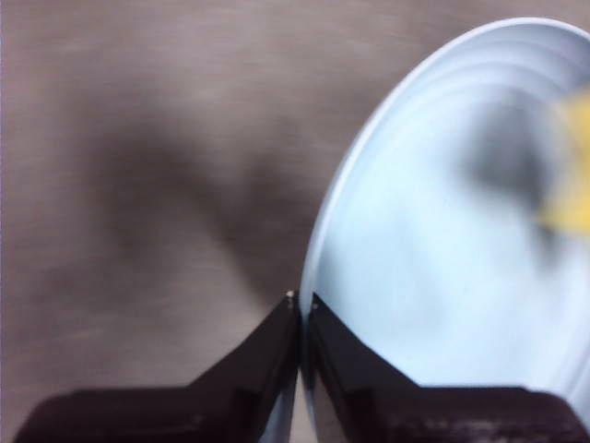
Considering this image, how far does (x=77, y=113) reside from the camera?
27.6 cm

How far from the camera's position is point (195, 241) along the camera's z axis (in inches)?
10.44

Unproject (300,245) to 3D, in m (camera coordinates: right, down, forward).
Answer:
(-0.001, 0.016, 0.278)

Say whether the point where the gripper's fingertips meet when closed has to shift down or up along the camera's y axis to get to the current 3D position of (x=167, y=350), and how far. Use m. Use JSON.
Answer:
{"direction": "down", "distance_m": 0.048}

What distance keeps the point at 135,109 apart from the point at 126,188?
5.8 centimetres

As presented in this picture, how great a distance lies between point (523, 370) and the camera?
0.18 m

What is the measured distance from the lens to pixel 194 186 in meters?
0.28

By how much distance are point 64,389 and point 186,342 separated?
68 mm

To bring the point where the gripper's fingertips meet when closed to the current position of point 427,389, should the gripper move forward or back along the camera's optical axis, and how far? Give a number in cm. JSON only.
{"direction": "back", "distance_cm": 7.5}

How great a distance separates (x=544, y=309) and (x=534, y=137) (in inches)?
2.90

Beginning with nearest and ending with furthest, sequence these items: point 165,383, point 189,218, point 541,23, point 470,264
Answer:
point 541,23 < point 470,264 < point 165,383 < point 189,218

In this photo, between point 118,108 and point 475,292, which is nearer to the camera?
point 475,292

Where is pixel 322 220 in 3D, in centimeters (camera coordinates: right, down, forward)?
(0.6, -0.1, 12.6)

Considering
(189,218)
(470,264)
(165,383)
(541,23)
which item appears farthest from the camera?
(189,218)

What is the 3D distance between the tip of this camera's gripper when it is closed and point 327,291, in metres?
0.01

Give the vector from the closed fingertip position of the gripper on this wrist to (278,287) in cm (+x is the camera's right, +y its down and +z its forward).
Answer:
(-1.5, 1.5, 13.6)

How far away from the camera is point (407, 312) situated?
15.4 centimetres

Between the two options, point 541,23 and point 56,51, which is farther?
point 56,51

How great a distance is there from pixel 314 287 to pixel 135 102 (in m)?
0.22

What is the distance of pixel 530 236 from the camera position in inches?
6.97

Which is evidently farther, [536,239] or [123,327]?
[123,327]

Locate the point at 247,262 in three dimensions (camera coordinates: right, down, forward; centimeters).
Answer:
(-3.5, 2.6, 26.8)

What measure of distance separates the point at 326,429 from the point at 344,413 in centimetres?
2.2

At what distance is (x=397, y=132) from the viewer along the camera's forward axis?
13.8cm

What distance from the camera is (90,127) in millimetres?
275

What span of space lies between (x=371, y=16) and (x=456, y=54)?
24.4 centimetres

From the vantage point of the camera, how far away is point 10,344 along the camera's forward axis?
23.3 cm
